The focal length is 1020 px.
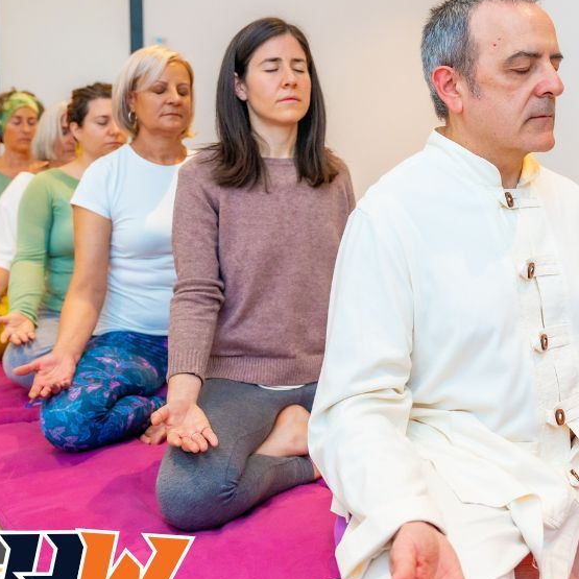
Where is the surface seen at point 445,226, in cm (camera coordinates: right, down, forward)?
(22, -9, 142)

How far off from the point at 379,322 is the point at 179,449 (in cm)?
65

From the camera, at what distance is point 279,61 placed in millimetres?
2071

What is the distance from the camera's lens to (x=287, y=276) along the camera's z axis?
6.76ft

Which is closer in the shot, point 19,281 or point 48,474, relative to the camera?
point 48,474

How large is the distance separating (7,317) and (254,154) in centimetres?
103

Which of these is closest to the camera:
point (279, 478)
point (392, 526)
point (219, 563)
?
point (392, 526)

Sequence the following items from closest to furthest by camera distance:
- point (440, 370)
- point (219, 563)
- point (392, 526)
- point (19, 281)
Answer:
point (392, 526), point (440, 370), point (219, 563), point (19, 281)

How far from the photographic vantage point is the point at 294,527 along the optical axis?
1.79 meters

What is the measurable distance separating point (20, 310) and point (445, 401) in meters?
1.68

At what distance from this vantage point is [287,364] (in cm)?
206

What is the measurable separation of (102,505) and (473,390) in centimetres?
85

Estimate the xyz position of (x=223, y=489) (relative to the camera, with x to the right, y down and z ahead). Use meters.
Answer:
(-0.12, 0.35, 1.79)

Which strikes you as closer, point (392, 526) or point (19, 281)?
point (392, 526)

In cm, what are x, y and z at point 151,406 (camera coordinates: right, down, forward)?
(-32, 27, 236)

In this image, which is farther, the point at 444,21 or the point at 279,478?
the point at 279,478

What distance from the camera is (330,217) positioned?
6.96 ft

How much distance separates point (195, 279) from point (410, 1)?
537 centimetres

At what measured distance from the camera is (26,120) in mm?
3999

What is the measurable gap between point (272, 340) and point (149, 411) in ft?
1.51

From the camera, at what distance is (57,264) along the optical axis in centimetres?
299

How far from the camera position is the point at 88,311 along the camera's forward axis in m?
2.42

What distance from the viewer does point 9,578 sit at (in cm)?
164
